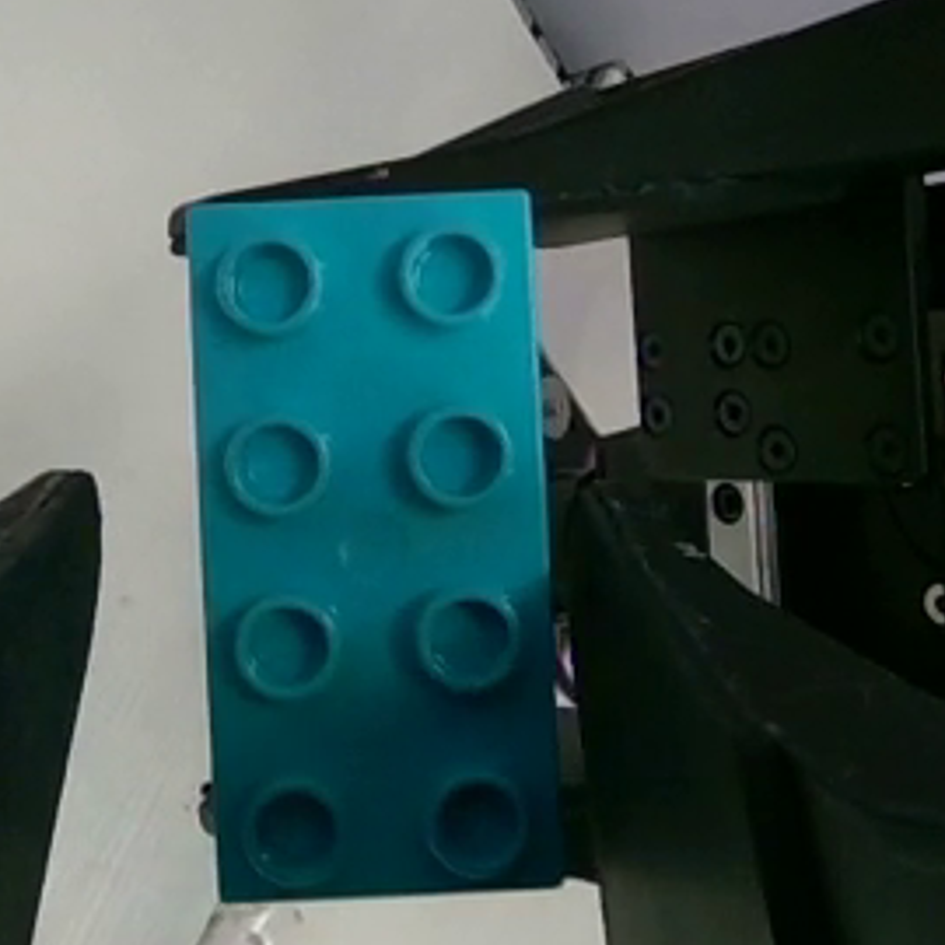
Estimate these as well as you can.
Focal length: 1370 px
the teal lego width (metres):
0.033
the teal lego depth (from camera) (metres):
0.132
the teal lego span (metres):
0.066
